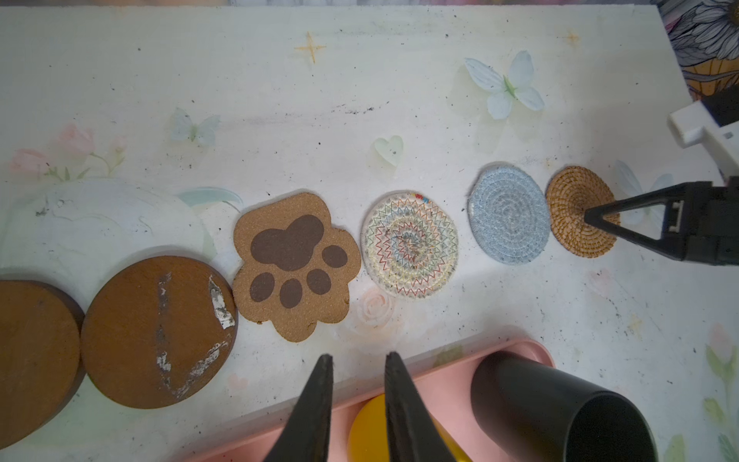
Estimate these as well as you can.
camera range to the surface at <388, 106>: 11.6 inches
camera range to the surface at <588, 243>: 12.5 inches
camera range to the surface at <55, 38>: 9.3 inches
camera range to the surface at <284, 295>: 9.2 inches
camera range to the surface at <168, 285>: 8.4 inches
